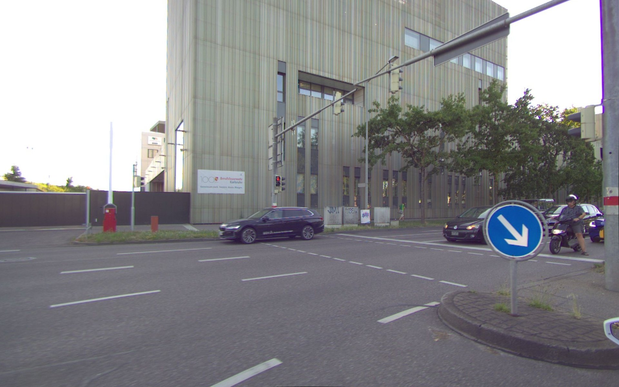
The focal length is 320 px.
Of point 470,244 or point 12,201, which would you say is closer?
point 470,244

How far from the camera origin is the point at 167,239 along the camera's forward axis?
1392cm

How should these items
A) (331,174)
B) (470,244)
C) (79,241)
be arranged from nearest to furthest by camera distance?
(470,244)
(79,241)
(331,174)

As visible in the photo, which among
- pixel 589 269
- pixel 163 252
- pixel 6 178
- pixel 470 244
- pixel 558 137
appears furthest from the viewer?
pixel 6 178

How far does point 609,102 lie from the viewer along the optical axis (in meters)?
5.47

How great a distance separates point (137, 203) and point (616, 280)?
895 inches

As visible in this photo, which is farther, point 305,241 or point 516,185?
point 516,185

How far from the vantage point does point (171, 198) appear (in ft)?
71.9

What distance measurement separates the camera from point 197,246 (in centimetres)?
1150

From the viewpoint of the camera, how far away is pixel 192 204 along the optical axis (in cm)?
2214

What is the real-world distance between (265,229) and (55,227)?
1296 cm

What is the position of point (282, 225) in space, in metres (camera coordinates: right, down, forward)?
(-1.29, 1.27, 13.90)

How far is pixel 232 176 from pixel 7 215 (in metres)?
12.8

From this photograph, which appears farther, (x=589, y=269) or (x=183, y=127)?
(x=183, y=127)

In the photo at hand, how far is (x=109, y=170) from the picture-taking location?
1619 centimetres

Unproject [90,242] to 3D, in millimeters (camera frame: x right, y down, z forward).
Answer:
(-8923, 1807, 12807)

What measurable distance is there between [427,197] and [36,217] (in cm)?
3320

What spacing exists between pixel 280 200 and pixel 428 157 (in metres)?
12.0

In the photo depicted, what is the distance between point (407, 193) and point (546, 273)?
89.8 feet

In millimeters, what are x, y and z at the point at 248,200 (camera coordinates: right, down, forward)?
(-4836, 340, 24264)

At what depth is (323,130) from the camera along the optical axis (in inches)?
1099

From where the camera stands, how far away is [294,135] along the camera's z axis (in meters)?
26.4

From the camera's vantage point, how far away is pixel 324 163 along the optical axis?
27.9 m
